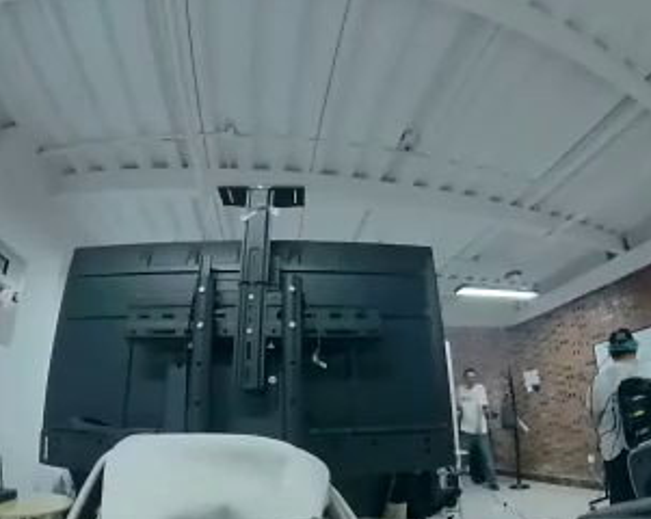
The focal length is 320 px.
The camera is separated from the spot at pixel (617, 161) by 2.33m.
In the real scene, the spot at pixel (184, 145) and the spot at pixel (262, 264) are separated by 1.96m, point to point.
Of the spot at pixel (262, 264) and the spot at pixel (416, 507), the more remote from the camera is the spot at pixel (416, 507).
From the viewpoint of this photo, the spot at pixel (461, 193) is 2.99m away.
